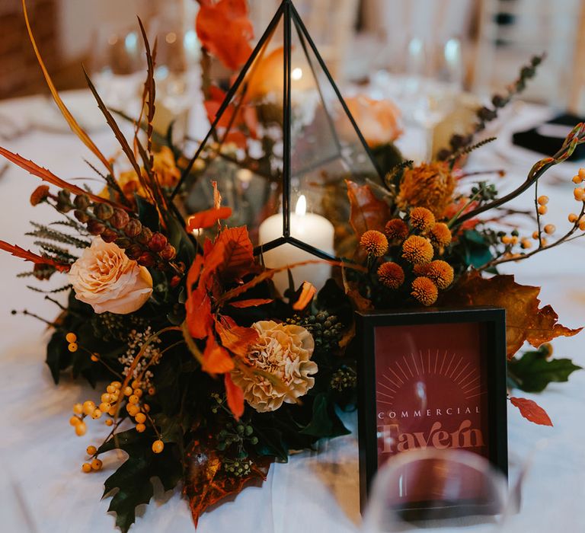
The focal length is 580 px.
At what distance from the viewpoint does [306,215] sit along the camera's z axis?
65 cm

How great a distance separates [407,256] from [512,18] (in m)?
3.52

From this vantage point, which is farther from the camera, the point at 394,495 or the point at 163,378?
the point at 163,378

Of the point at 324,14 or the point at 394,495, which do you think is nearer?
the point at 394,495

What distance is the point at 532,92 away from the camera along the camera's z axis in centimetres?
290

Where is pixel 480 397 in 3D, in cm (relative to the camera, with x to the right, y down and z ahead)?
(17, 12, 53)

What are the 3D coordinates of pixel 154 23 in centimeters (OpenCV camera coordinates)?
(-34, -60, 145)

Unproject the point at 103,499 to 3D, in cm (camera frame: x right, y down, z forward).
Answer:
(-17, 21, 53)

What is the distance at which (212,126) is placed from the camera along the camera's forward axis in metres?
0.68

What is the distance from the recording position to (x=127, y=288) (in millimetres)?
550

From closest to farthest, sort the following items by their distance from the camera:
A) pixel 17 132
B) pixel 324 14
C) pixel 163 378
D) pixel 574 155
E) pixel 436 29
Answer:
pixel 163 378 → pixel 574 155 → pixel 17 132 → pixel 324 14 → pixel 436 29

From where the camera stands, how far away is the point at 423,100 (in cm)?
140

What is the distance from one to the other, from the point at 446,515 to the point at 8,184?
1.14m

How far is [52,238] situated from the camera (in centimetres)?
63

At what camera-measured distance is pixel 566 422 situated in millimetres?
615

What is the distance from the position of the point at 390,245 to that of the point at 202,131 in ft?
3.39

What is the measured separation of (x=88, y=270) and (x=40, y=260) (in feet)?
0.22

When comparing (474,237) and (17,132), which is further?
(17,132)

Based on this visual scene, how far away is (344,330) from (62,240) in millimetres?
312

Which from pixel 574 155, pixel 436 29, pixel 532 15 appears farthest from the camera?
pixel 436 29

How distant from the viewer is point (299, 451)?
59 centimetres

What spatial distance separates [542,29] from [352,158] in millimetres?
2961

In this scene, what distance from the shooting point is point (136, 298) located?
55 cm
